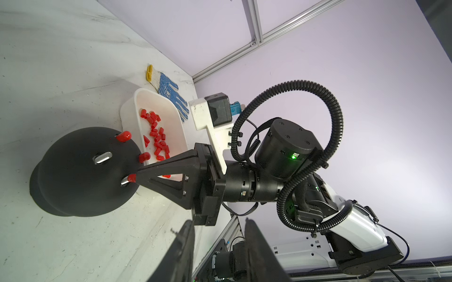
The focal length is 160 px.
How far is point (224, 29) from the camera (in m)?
0.671
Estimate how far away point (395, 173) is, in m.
0.598
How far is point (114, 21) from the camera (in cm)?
45.3
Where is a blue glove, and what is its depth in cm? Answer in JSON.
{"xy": [168, 87], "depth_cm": 60.1}
